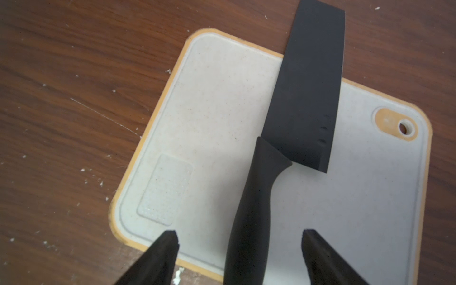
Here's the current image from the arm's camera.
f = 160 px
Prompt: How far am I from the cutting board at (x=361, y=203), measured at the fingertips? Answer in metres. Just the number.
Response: 0.129

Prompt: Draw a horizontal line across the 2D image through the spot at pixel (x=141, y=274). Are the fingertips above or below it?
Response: above

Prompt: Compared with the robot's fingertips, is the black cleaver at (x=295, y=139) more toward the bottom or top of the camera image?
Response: top

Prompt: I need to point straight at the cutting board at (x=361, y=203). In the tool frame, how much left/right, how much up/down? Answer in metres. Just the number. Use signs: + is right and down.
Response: [0.118, 0.025]

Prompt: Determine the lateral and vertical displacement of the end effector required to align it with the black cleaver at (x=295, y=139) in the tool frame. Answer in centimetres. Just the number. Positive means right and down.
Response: [5.9, -2.2]

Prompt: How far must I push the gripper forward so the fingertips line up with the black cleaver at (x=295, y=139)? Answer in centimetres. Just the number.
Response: 7.6

